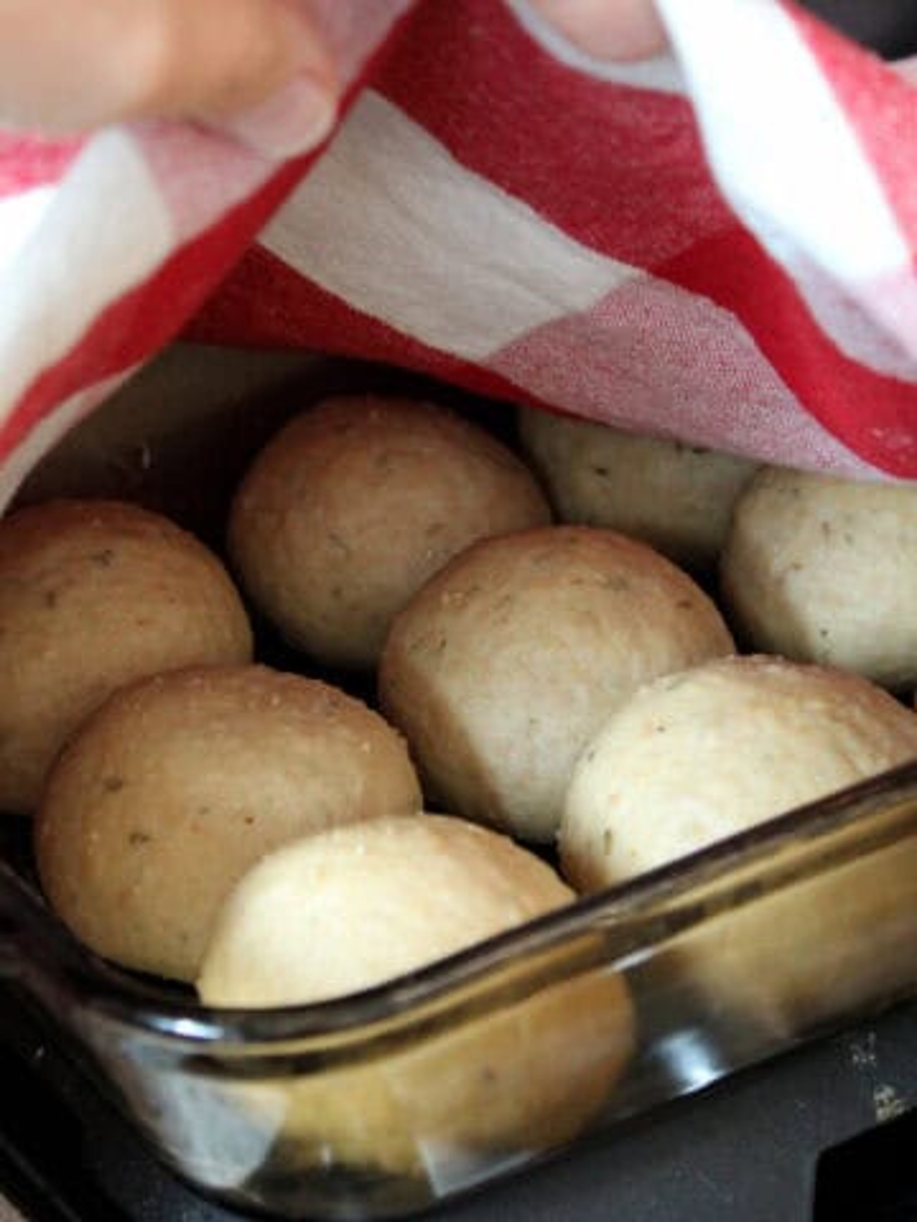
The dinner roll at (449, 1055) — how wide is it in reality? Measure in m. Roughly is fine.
0.06 meters
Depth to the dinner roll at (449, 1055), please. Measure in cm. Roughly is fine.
44 centimeters
